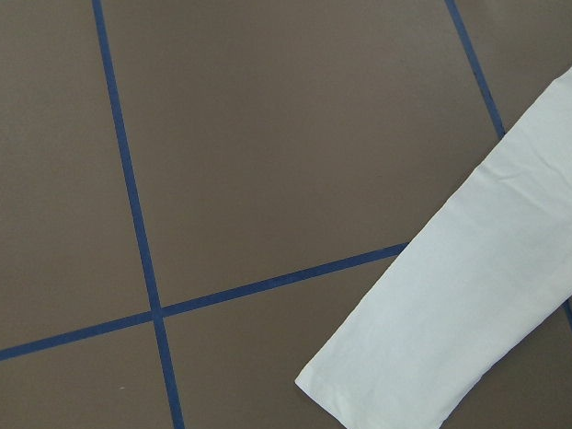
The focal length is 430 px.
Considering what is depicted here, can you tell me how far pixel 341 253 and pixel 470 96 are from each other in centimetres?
22.9

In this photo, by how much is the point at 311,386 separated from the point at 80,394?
0.222 meters

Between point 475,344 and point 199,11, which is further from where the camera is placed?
point 199,11

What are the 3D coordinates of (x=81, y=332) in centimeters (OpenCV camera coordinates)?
(-20.2, 11.7, 42.2)

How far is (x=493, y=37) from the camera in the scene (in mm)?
491

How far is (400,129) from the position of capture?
1.532 feet

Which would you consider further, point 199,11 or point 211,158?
point 199,11

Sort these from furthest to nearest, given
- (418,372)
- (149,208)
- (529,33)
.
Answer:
(529,33), (149,208), (418,372)

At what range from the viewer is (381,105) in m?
0.472

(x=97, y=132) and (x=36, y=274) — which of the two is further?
(x=97, y=132)

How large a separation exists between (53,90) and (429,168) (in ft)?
1.382

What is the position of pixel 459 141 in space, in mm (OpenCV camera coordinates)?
(188, -79, 464)

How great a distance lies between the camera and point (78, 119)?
46.8 cm

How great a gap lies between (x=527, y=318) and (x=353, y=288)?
0.569ft

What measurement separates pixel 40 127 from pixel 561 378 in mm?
596

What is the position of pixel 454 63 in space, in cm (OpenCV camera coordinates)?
(19.1, -17.0, 48.3)

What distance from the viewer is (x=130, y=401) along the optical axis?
409 mm

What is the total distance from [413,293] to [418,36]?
0.291 metres

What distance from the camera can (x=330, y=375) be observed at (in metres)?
0.413

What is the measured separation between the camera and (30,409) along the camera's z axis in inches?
16.05

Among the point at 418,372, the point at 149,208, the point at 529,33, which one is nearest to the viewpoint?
the point at 418,372

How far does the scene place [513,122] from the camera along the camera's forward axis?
469mm

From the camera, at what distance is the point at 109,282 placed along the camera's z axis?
43.2 centimetres
